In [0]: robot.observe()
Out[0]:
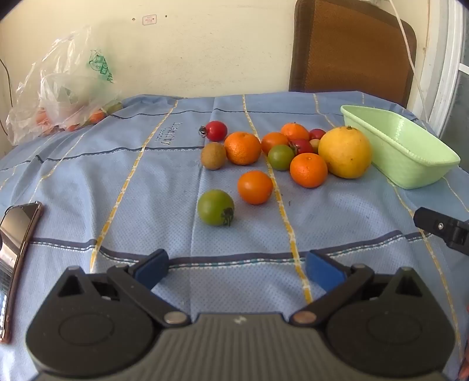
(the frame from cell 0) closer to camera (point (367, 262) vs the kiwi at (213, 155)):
point (367, 262)
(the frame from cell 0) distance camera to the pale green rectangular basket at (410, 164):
18.6cm
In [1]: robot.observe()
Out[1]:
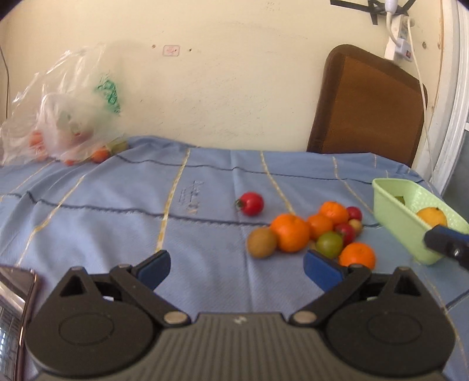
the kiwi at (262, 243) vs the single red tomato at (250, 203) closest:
the kiwi
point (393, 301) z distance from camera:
5.7cm
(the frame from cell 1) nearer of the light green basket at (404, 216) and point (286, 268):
point (286, 268)
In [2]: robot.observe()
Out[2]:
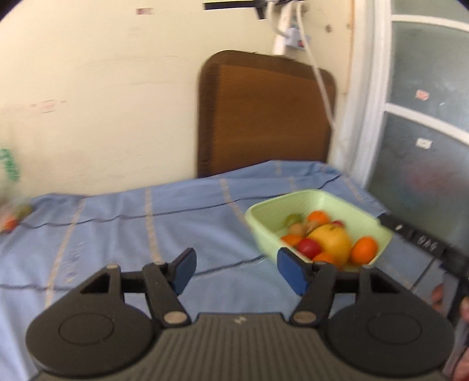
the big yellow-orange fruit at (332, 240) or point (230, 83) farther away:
point (230, 83)
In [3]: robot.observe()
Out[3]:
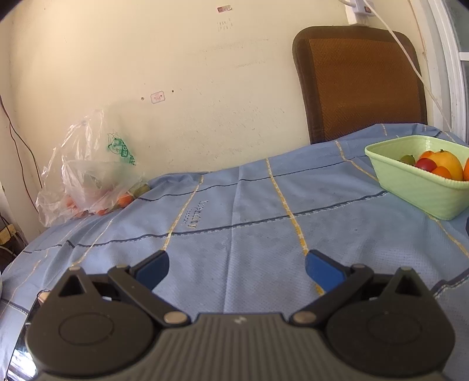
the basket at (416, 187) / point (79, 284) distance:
29.3cm
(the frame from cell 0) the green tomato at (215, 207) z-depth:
16.1cm
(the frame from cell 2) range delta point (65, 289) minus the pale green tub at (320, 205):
-17.5cm
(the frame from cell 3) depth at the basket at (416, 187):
18.3cm
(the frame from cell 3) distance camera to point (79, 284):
7.1cm
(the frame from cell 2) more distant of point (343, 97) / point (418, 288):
point (343, 97)
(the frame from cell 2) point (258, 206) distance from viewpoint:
30.7cm
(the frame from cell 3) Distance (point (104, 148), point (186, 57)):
28.3cm
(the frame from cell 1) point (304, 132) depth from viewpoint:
46.7cm
